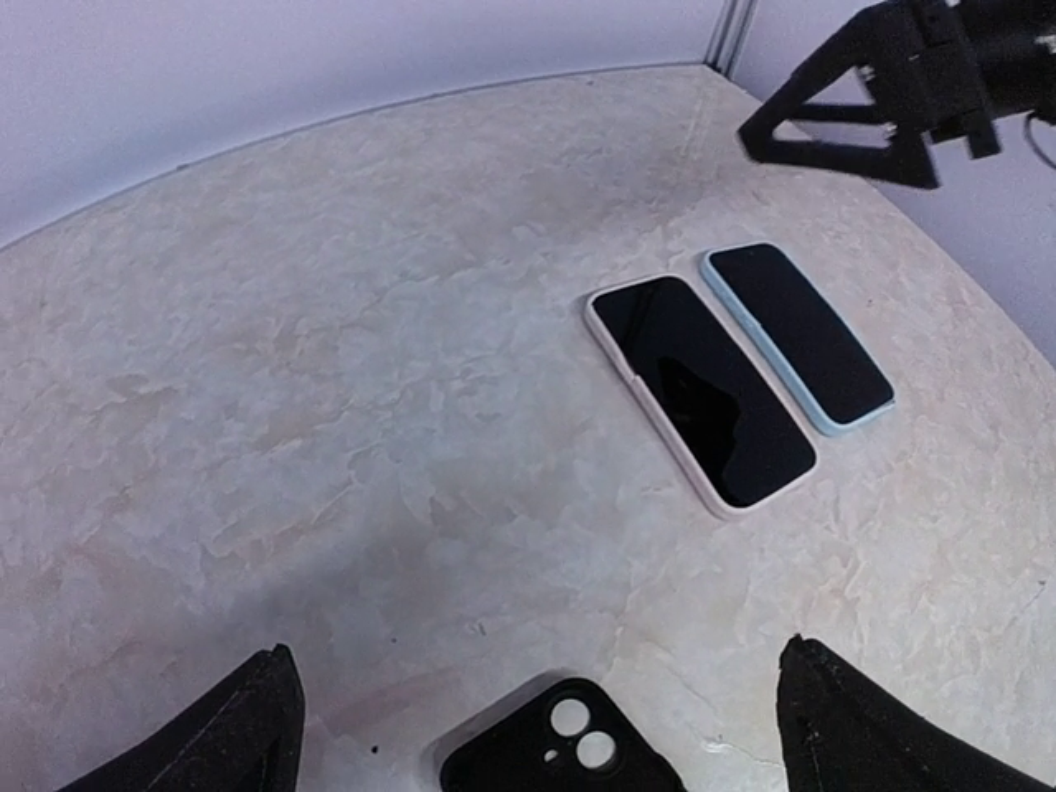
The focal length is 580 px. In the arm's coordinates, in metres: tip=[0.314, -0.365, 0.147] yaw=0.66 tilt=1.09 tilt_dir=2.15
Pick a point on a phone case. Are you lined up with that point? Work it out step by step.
Phone case: at (710, 273)
Spot straight below the gripper: (486, 729)
Error right in the image ≈ 0.138 m
Error up in the image ≈ 0.264 m
Image right, in the arm's axes = (cos(yaw), sin(yaw)) = (cos(0.66), sin(0.66)) = (0.790, 0.613)
Image up, in the arm's axes = (-sin(yaw), cos(yaw)) = (-0.613, 0.790)
Move = error right × image right + error up × image up = 0.138 × (0.790, 0.613) + 0.264 × (-0.613, 0.790) = (-0.053, 0.293) m
New position = tip + move = (0.314, -0.365) + (-0.053, 0.293) = (0.261, -0.072) m
Distance to move = √((-0.053)² + 0.293²) = 0.298 m
Lined up (within 0.02 m)? 0.298 ≥ 0.02, so no
